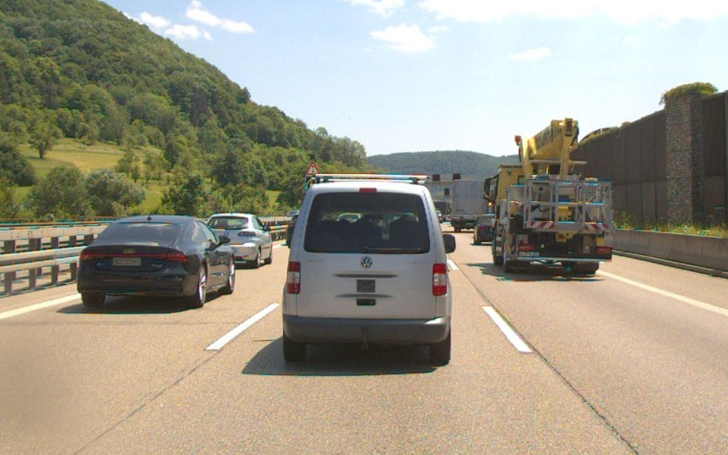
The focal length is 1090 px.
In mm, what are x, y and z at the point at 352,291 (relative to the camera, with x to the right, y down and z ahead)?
(-101, 582, 10360)

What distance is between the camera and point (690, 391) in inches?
369

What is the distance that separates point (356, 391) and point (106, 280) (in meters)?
7.86

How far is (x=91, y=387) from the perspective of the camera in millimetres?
9684

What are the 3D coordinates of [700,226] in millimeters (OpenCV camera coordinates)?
(11761, -33, 37478)

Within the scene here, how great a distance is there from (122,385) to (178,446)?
107 inches

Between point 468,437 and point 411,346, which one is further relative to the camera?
point 411,346

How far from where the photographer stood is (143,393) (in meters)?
9.34

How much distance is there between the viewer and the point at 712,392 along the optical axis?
928cm

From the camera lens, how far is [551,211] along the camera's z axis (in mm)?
28249

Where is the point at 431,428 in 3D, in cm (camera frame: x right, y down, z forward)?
(48, 137, 781)

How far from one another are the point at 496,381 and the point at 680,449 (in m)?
3.11

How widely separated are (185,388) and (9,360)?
9.50ft

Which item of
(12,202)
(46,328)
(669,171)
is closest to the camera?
(46,328)

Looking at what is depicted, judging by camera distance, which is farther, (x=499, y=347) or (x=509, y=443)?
(x=499, y=347)

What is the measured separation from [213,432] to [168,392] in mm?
1759

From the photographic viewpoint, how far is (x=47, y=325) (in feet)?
49.2

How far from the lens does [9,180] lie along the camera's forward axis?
79.6 meters

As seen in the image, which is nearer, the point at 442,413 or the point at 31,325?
the point at 442,413

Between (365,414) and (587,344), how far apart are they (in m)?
5.15

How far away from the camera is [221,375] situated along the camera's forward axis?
1032cm

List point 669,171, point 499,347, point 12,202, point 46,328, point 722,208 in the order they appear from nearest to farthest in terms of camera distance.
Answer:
point 499,347, point 46,328, point 722,208, point 669,171, point 12,202

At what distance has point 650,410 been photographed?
8463 mm
